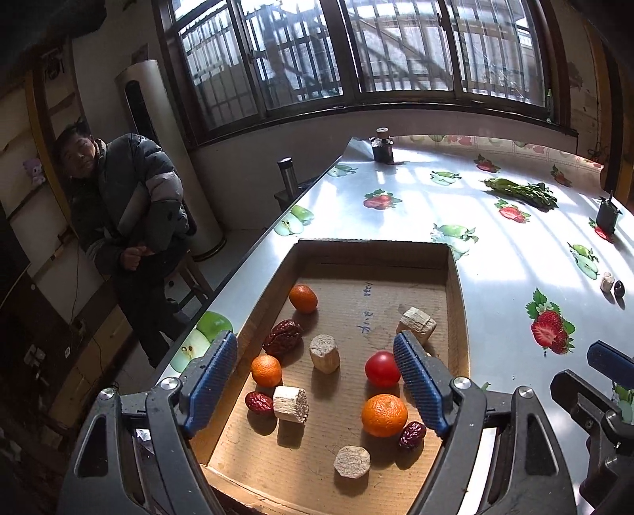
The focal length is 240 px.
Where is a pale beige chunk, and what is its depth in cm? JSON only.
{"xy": [324, 353], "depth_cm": 19.7}
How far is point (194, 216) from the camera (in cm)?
170.5
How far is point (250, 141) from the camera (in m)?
1.455
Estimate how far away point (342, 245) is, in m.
0.309
